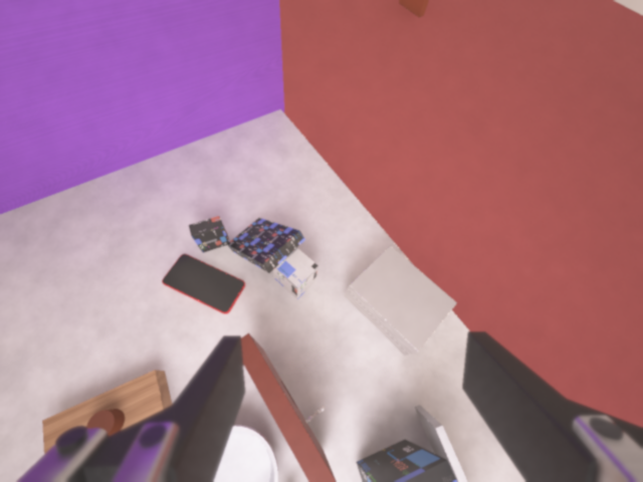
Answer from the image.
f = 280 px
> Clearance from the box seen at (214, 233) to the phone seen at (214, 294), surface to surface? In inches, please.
0.7 inches
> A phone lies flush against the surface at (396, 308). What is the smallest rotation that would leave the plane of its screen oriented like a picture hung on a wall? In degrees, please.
90°
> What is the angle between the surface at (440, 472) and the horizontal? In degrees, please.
0°
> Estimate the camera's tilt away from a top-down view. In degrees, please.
27°
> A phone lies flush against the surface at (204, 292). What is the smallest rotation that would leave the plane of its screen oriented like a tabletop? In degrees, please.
0°
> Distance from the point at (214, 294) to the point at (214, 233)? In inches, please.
4.6 inches
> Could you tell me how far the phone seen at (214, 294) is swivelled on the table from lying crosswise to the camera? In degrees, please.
24°
